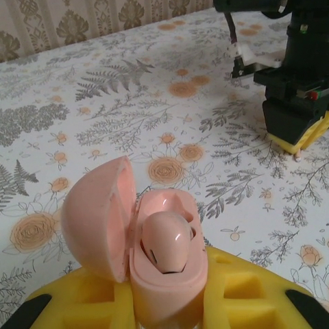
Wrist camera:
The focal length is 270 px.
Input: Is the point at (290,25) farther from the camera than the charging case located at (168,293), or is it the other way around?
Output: The point at (290,25).
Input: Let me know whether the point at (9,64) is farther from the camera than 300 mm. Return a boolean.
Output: True
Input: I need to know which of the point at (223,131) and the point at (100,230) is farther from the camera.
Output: The point at (223,131).
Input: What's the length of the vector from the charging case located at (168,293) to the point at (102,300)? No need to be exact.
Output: 20 mm.
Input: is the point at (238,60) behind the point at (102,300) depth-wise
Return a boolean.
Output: True
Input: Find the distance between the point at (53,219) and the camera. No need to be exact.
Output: 259 mm.
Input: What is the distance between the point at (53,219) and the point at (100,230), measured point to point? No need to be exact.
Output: 223 mm.
